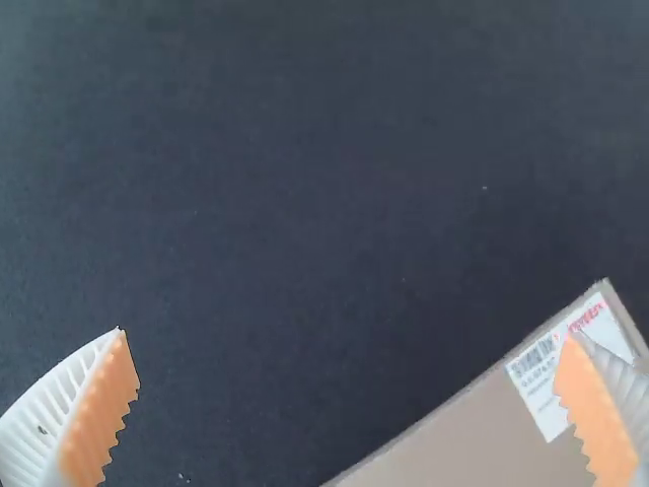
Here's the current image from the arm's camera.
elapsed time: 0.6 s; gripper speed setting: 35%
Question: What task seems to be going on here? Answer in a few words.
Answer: Possibly reaching for a labelled item.

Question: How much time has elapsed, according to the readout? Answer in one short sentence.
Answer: The elapsed time is 0.6 s.

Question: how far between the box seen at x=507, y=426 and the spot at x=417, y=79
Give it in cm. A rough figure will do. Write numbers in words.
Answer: twenty-nine centimetres

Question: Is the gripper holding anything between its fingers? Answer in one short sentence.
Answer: No, the gripper's fingers are open and nothing is held between them.

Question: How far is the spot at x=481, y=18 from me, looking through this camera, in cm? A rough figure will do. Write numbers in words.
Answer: forty-six centimetres

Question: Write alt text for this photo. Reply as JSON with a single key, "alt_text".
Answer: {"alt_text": "Two white and orange gripper fingers above a dark surface, with a flat brownish-grey object bearing a white label in the lower right corner."}

